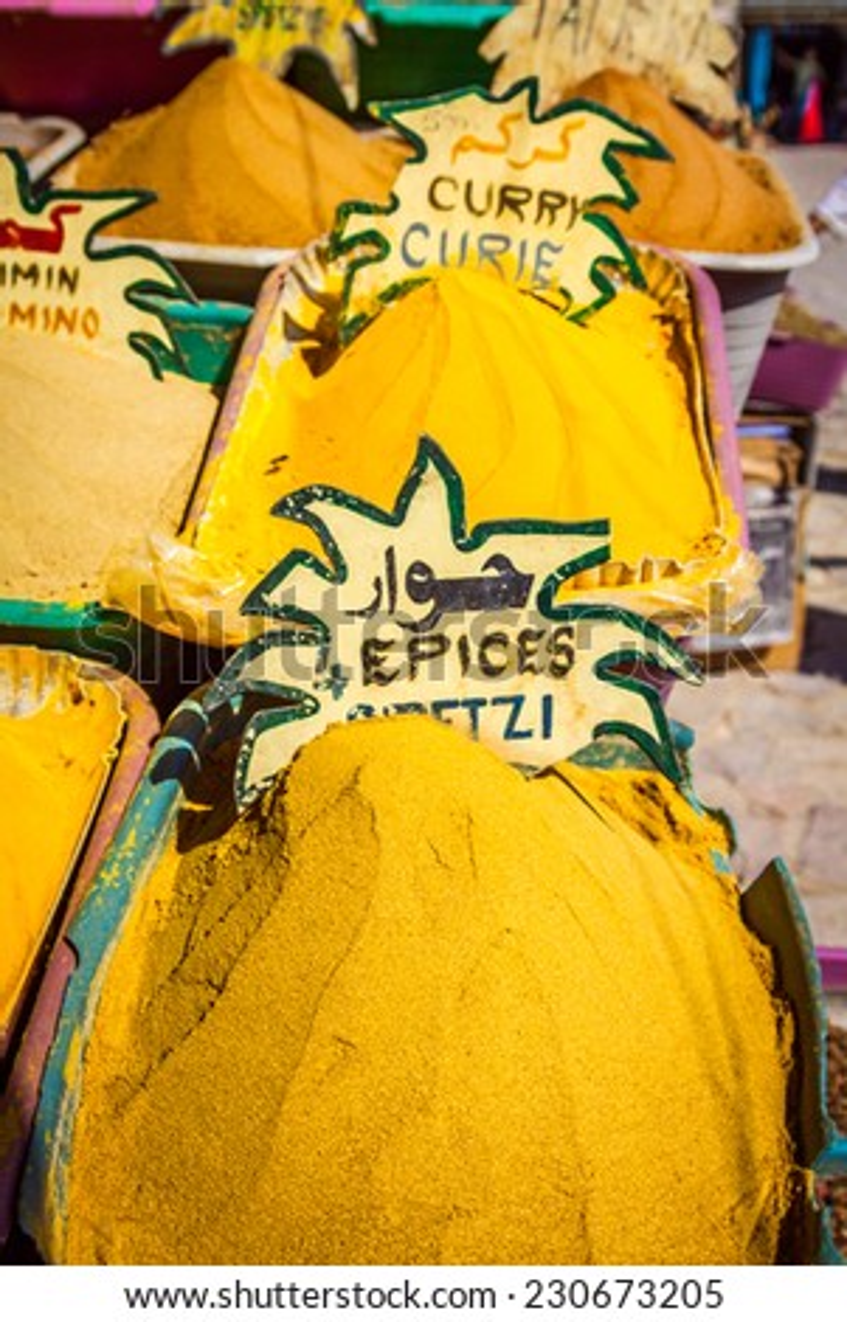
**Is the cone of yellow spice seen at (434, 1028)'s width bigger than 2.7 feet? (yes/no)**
No

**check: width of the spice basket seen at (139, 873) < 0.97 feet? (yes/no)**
No

